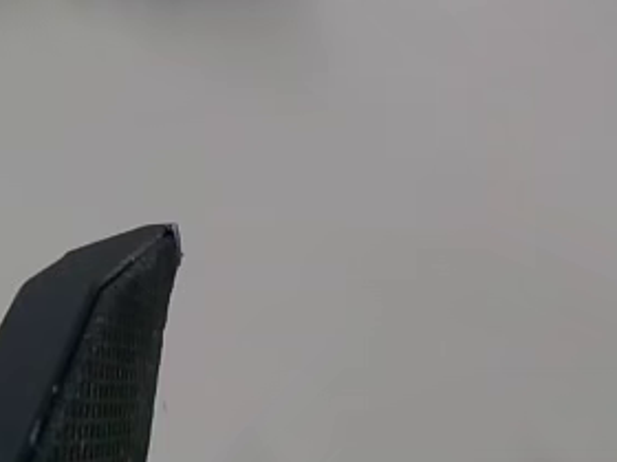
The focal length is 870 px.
Query: Point column 137, row 423 nearer to the lens than point column 5, row 412?
Result: No
Query: what is distance of point column 106, row 335 to the camera
Give it in metres. Reply in plain English.
Result: Maybe 0.077 metres.
Query: depth of point column 142, row 430
Give it in metres. Reply in plain English.
Result: Maybe 0.090 metres.
Query: Say the depth of point column 84, row 355. Give it in metres. Reply in plain English.
Result: Roughly 0.072 metres.
Query: closer one? point column 230, row 25 / point column 164, row 271
Reply in plain English.
Result: Point column 164, row 271.
